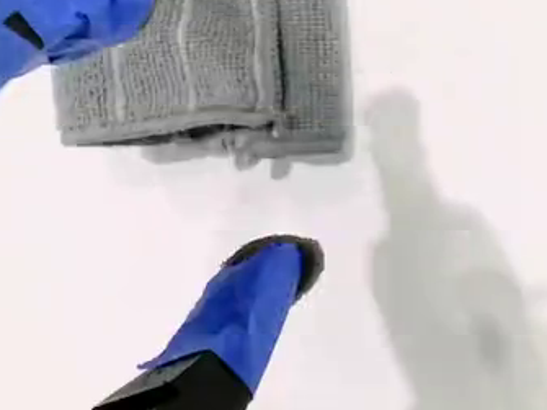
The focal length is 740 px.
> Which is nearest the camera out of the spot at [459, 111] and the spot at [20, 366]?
spot at [459, 111]
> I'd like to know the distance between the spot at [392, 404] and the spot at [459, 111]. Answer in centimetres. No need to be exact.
8
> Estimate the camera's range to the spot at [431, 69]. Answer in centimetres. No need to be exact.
18
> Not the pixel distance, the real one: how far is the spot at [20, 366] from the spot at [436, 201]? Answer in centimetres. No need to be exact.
14
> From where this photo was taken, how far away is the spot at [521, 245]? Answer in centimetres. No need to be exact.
18
